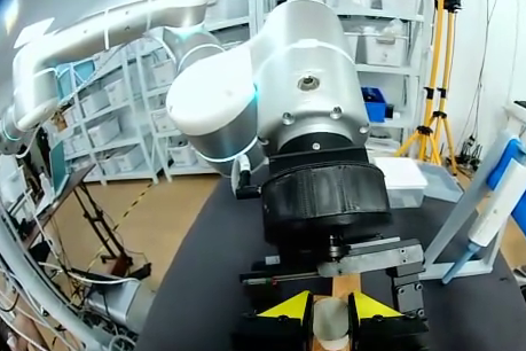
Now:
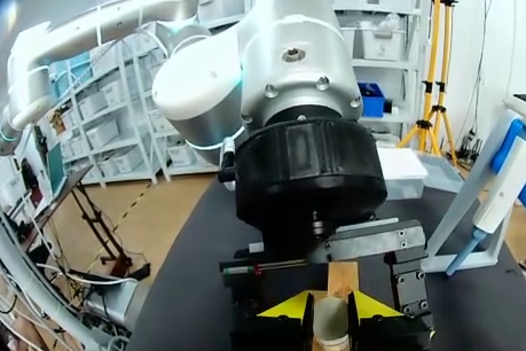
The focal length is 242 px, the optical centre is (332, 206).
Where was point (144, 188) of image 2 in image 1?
[145, 187]
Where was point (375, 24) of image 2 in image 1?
[378, 30]
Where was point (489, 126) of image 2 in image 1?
[489, 132]
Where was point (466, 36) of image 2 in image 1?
[469, 42]
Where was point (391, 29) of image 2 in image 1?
[394, 35]
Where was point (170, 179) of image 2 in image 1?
[171, 179]
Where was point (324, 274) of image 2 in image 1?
[329, 280]
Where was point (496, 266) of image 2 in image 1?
[491, 274]
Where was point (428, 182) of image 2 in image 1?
[427, 192]
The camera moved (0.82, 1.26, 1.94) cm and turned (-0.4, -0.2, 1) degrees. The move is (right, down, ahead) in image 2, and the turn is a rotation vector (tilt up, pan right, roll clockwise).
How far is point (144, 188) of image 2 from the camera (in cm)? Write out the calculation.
Match in image 1: (145, 187)
Lens distortion: too large to triangulate
Estimated depth ~ 201.1 cm
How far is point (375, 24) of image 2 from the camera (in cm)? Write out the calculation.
Match in image 1: (378, 30)
Lens distortion: too large to triangulate
Estimated depth ~ 123.3 cm
